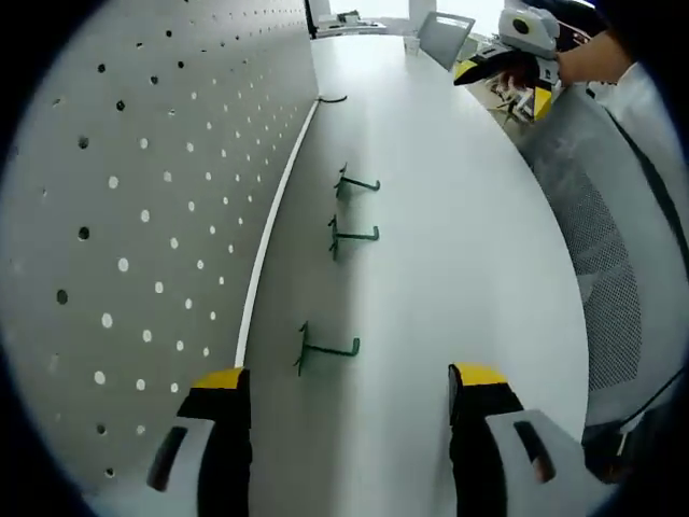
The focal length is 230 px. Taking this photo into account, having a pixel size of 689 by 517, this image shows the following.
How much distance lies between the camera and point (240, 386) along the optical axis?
0.084 meters

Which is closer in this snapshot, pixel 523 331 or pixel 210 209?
pixel 210 209

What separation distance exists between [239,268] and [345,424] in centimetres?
14.6

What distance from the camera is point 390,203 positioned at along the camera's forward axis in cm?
22.4

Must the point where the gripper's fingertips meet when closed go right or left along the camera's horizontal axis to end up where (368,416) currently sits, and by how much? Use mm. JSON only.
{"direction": "right", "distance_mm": 18}

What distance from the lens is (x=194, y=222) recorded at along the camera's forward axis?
112 mm

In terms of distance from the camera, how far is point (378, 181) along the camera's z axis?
23.8cm

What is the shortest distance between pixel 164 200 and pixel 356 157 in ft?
0.749

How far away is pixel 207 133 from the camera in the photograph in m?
0.108

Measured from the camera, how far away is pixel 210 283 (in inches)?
5.16

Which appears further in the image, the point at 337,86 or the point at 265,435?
the point at 337,86

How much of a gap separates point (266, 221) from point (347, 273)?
9.7 centimetres

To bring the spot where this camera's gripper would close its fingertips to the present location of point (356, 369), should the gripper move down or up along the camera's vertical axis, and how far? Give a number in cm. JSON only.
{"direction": "down", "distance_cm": 2.9}

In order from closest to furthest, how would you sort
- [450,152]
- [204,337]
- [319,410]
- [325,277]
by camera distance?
[204,337], [319,410], [325,277], [450,152]

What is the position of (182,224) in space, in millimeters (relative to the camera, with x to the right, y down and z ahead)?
(-93, -22, 102)

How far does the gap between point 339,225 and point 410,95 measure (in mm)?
361

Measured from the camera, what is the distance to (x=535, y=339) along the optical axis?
14.6cm

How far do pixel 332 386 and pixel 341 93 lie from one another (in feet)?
1.629

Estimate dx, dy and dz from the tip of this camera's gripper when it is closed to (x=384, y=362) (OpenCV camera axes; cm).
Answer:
(3.0, 2.3, 3.3)

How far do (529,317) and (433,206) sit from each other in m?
0.148

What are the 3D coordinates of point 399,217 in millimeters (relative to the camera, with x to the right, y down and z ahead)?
(51, -45, 215)

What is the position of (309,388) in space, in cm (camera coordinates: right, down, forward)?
(-2.9, 9.4, 15.2)

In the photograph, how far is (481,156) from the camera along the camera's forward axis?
0.255m

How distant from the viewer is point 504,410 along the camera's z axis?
5.5 cm

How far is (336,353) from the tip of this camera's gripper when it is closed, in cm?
4.3

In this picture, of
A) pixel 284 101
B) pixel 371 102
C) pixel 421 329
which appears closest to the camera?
pixel 421 329

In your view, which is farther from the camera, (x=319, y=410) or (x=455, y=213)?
(x=455, y=213)
